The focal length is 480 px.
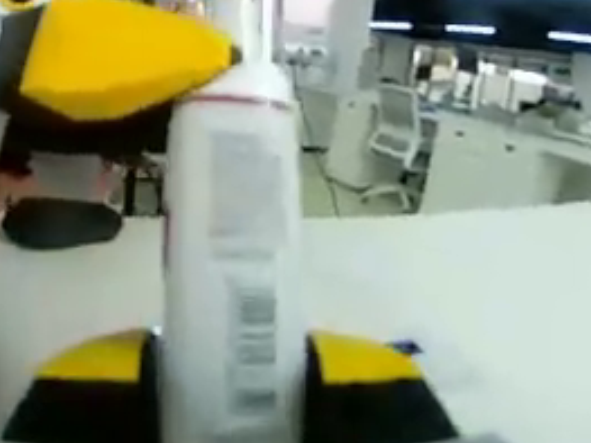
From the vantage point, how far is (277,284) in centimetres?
9.8

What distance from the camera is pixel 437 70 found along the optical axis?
197.68 inches

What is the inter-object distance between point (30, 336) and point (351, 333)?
7.70 inches

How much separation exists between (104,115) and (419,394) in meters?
0.092

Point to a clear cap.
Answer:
(232, 14)

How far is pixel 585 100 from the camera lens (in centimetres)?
475.8

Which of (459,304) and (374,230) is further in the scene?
(374,230)

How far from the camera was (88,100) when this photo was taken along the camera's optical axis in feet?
0.312

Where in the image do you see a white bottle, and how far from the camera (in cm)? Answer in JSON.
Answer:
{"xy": [232, 250], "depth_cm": 9.7}

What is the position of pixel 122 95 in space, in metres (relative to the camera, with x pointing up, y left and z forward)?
(0.027, 0.038, 0.096)

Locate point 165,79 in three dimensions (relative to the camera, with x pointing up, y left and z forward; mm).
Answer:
(30, 28, 94)

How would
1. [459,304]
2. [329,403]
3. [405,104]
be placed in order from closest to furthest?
[329,403] < [459,304] < [405,104]

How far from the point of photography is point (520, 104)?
4.718 m

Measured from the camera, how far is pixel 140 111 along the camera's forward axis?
0.341 feet

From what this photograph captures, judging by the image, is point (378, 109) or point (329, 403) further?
point (378, 109)

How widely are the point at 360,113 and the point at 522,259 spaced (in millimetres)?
3449

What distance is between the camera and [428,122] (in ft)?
11.027

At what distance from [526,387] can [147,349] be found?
0.254 meters

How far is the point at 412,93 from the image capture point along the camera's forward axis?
3.318 m
